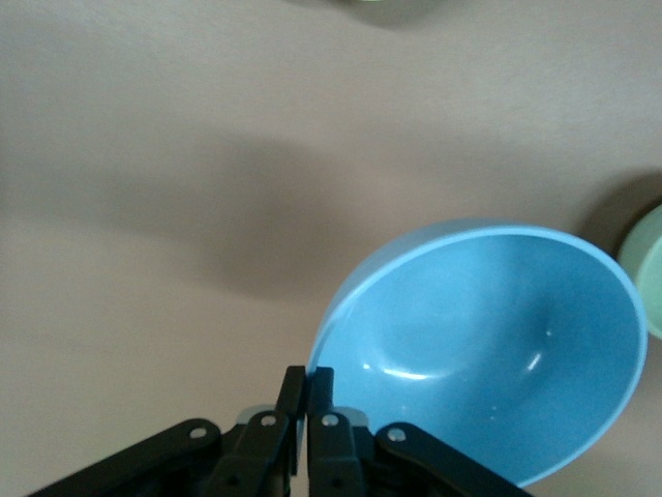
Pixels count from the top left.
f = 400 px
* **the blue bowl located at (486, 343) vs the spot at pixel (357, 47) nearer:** blue bowl located at (486, 343)
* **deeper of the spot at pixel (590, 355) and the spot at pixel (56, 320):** spot at pixel (56, 320)
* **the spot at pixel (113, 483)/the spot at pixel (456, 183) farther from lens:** spot at pixel (456, 183)
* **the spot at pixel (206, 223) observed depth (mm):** 336
